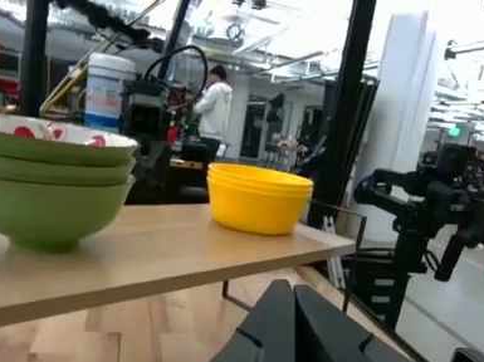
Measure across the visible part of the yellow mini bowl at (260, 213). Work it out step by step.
Actual size ≈ 10.1 cm
Edges: (210, 201), (298, 216)
Size in pixels = √((298 − 210)² + (216 − 201)²) = 89 px
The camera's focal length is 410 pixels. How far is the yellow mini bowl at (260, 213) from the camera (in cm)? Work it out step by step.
Distance from the camera = focal length × actual size / size in pixels = 410 × 10.1 / 89 = 46.5 cm
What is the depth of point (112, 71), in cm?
52.2
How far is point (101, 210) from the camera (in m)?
0.289
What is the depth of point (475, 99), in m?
3.864
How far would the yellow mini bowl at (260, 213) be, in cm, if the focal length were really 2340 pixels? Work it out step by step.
Distance from the camera = focal length × actual size / size in pixels = 2340 × 10.1 / 89 = 265.6 cm
